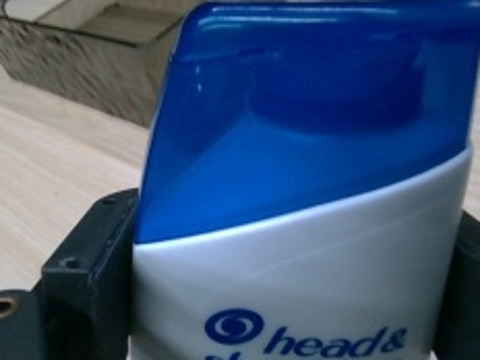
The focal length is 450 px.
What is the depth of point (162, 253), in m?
0.072
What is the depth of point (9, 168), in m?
0.347
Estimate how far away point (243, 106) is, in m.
0.066
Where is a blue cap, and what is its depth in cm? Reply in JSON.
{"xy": [317, 92], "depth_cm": 6.3}
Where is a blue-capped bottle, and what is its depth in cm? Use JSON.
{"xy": [303, 193], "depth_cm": 6.6}
